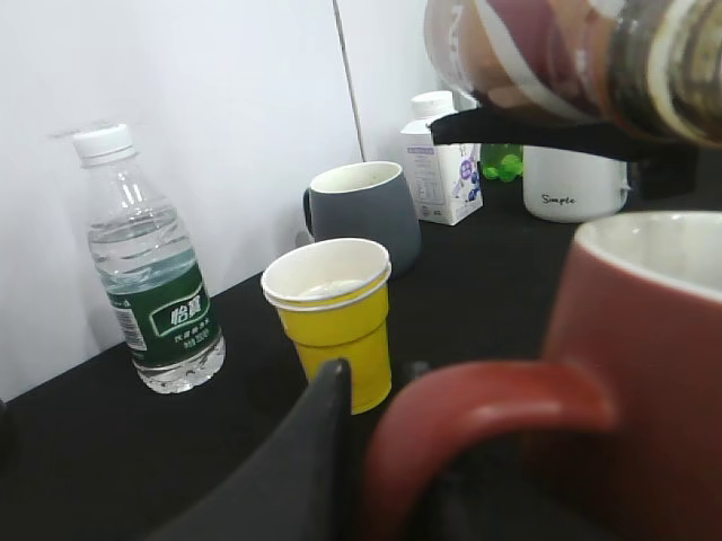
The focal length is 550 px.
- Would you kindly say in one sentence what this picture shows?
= It shows a close-up view of mugs, cups and bottles on a dark tabletop, seen from a camera by a gripper.
- Which lies at the greater depth: the spot at pixel (126, 117) or the spot at pixel (50, 485)?
= spot at pixel (126, 117)
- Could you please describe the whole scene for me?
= Several drink containers stand on a dark surface in front of a pale wall, including a clear bottle with a green label, a yellow cup, a grey mug and a white carton. A red mug is very close to the camera, with its blurry handle in the foreground. Part of a jar-like object and dark gripper parts also show near the edges.
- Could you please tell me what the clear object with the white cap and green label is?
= It is a plastic water bottle.
- How far does the camera sit from the white carton at (440, 158), in mm? No need to be exact.
= 526
- What's the distance to the grey mug at (361, 207) from the camera position, in mm? No need to be exact.
= 437
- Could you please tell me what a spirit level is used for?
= A spirit level is used to check whether a surface is perfectly horizontal or vertical.
- How far away from the viewer does the yellow cup at (333, 321) sit, in mm? No need to be exact.
= 287
